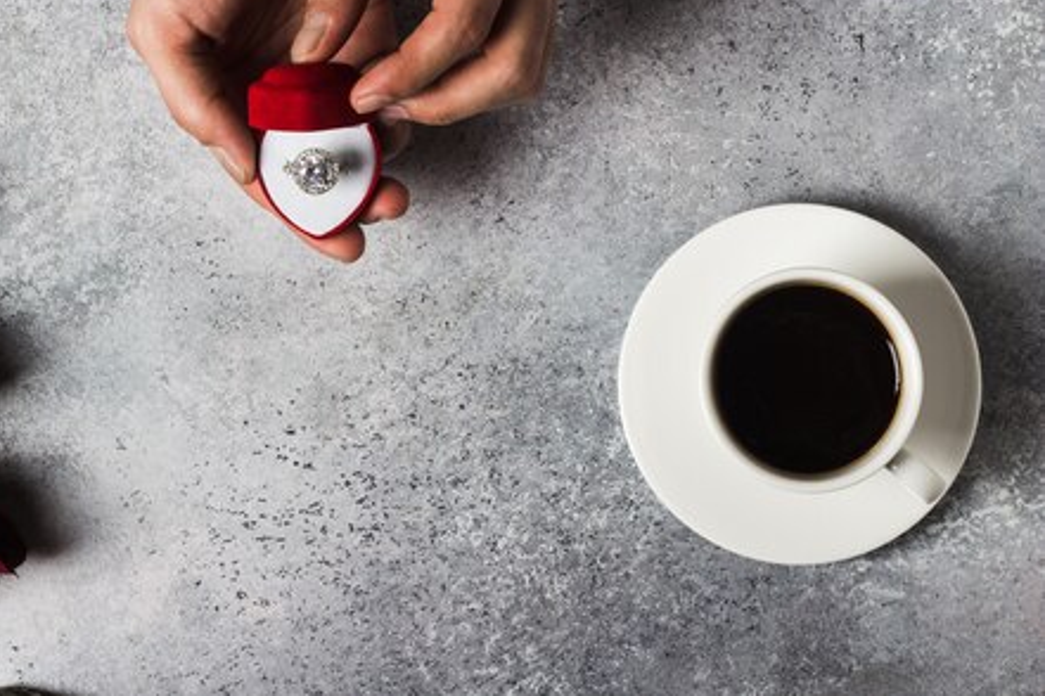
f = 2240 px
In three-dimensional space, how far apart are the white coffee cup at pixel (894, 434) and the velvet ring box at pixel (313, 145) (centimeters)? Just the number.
23.8
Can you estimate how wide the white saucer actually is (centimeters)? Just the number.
13.9
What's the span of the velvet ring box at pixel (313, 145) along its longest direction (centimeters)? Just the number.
6.3
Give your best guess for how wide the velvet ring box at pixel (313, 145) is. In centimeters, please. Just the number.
4.3
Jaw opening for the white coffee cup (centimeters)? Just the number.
7.8
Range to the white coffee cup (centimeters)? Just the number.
82.4
